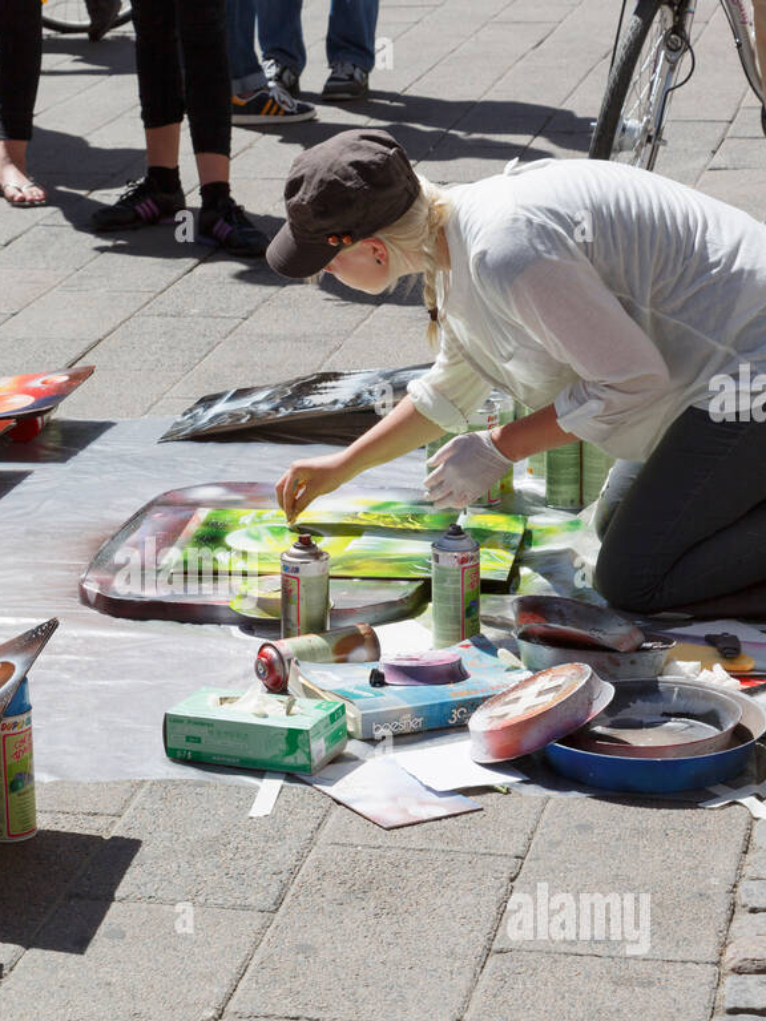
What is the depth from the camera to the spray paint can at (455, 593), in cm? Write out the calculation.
Opposite edges: (454, 523), (454, 645)
Real size across the line of sight ≈ 24.2 cm
Size in the image = 645 − 523 = 122 px
Focal length ≈ 1980 px
Depth = focal length × real size / size in the image = 1980 × 24.2 / 122 = 392.8 cm
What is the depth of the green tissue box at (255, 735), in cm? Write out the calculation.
Opposite edges: (163, 719), (348, 739)
Real size across the line of sight ≈ 33.3 cm
Size in the image = √((348 − 163)² + (739 − 719)²) = 186 px
Depth = focal length × real size / size in the image = 1980 × 33.3 / 186 = 354.5 cm
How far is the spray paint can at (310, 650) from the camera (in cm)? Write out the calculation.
Opposite edges: (254, 671), (379, 644)
Real size across the line of sight ≈ 25.5 cm
Size in the image = √((379 − 254)² + (671 − 644)²) = 128 px
Depth = focal length × real size / size in the image = 1980 × 25.5 / 128 = 394.5 cm
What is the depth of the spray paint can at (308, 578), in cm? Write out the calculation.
Opposite edges: (306, 532), (305, 635)
Real size across the line of sight ≈ 20.4 cm
Size in the image = √((306 − 305)² + (635 − 532)²) = 103 px
Depth = focal length × real size / size in the image = 1980 × 20.4 / 103 = 392.2 cm
